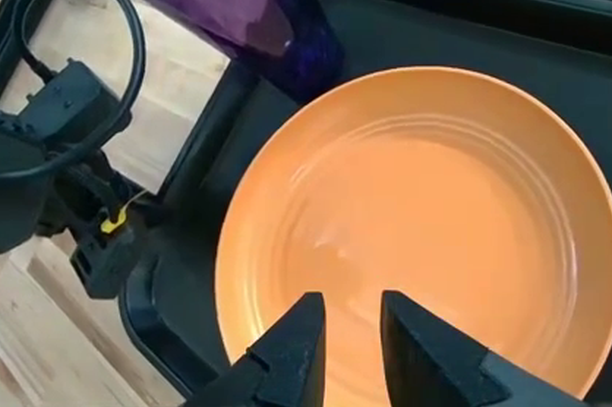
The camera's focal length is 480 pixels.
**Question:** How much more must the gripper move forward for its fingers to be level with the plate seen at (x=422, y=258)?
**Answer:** 19.0 cm

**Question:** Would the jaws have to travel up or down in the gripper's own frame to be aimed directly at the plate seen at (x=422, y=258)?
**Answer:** down

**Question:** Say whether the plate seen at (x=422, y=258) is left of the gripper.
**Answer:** no

